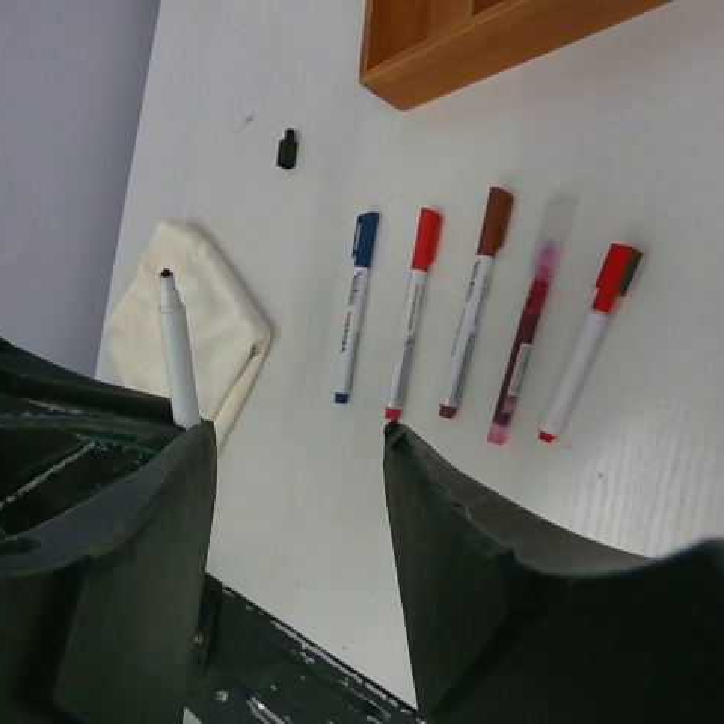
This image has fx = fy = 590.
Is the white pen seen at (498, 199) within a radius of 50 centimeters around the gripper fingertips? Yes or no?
yes

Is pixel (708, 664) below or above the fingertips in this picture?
below

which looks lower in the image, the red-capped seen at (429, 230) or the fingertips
the fingertips

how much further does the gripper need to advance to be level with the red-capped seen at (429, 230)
8.9 inches

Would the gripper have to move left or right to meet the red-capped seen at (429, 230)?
right

